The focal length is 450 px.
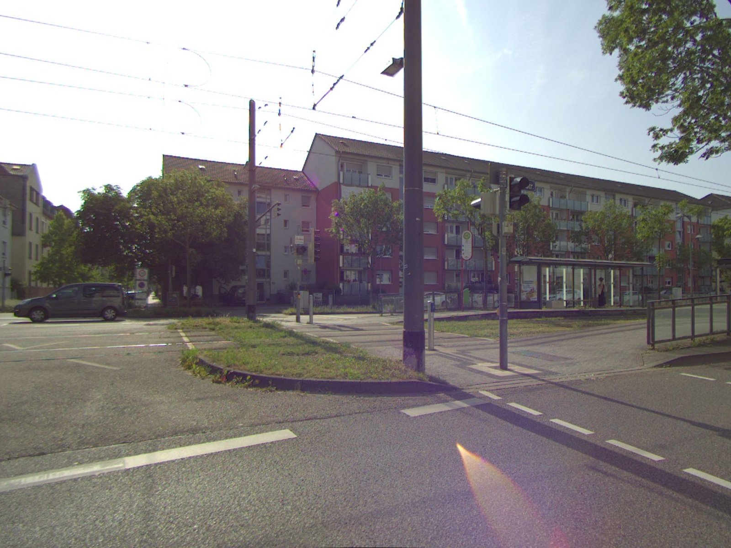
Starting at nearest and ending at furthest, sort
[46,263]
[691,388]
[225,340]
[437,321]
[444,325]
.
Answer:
[691,388], [225,340], [444,325], [437,321], [46,263]

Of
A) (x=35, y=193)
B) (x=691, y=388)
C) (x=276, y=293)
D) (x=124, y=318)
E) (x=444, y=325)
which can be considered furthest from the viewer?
(x=35, y=193)

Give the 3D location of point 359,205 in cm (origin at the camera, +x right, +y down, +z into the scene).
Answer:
(-41, -444, 3055)

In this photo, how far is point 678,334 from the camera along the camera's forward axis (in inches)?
381

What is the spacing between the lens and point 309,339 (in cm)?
1102

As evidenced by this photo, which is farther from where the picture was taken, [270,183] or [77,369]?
[270,183]

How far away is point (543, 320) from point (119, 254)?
1251 inches

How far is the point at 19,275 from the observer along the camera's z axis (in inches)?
2115

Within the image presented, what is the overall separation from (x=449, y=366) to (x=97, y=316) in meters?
19.4

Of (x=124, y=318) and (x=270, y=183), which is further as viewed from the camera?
(x=270, y=183)

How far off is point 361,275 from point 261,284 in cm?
1035

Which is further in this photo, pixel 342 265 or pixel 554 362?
pixel 342 265

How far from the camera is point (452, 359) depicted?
8354mm

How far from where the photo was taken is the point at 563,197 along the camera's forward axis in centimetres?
5752

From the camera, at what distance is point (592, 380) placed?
695 cm

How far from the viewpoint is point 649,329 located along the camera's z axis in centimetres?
923

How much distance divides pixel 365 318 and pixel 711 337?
432 inches

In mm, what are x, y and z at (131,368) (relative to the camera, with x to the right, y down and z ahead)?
(-4002, 1559, 7746)

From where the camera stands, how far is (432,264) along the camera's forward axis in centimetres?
4882

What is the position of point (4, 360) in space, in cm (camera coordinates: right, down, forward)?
(-673, 156, 849)

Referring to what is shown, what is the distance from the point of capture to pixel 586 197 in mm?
59632

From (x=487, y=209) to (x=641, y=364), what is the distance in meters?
3.88

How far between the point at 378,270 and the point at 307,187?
507 inches
